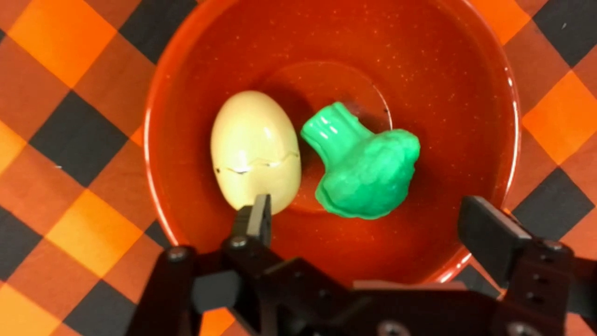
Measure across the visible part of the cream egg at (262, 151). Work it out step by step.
Actual size ≈ 4.3 cm
Endpoints: (211, 159), (298, 147)
Size in pixels = √((298 - 211)² + (159 - 147)²) = 88 px
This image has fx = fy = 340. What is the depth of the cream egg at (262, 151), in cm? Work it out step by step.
Depth = focal length · actual size / size in pixels = 340 · 4.3 / 88 = 16.6 cm
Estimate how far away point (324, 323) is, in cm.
7.8
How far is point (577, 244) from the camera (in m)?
0.225
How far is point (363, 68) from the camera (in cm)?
19.2
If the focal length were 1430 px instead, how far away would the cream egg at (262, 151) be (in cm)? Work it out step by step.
Depth = focal length · actual size / size in pixels = 1430 · 4.3 / 88 = 69.9 cm
